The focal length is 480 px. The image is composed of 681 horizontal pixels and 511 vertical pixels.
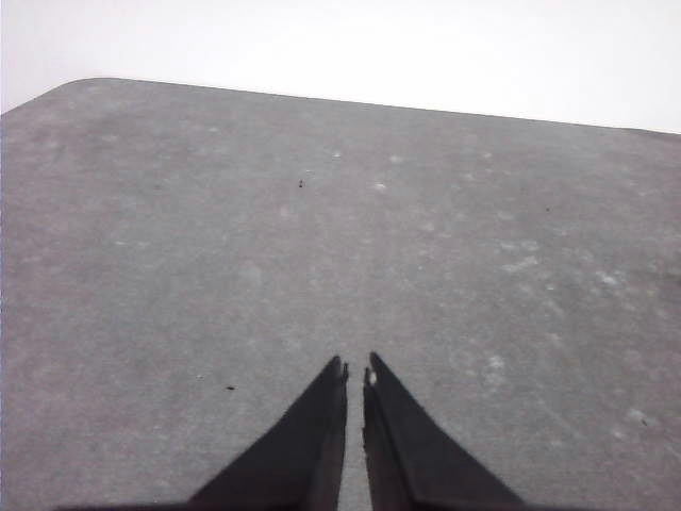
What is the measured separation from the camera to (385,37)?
644mm

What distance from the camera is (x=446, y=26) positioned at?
2.081ft

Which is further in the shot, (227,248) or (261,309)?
(227,248)

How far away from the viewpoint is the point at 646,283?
0.374 meters

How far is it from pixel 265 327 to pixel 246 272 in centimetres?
5.9

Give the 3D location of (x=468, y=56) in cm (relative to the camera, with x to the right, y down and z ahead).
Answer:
(15.4, -26.7, 65.4)

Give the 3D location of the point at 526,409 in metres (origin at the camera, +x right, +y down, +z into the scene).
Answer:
(0.092, 0.083, 0.261)

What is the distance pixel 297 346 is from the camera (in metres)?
0.284

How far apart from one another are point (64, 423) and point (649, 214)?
0.504m

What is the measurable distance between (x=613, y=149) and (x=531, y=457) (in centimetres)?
51.8

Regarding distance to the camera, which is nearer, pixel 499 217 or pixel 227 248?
pixel 227 248

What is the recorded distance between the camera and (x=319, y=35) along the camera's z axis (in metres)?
0.645

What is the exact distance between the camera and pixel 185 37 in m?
0.652

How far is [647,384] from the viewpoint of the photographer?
28.5 cm

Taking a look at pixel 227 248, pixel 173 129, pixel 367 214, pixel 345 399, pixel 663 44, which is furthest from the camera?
pixel 663 44

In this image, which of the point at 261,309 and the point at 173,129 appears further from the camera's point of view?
the point at 173,129

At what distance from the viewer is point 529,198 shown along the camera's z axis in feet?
1.578

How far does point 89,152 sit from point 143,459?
1.182 ft

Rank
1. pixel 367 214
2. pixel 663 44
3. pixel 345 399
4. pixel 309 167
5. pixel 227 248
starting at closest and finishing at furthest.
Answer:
pixel 345 399, pixel 227 248, pixel 367 214, pixel 309 167, pixel 663 44

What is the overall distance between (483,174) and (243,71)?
371mm

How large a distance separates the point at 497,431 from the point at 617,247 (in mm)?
246

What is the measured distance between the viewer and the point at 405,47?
0.651 meters

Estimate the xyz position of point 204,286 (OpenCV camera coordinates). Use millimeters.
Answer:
(-99, 21, 321)
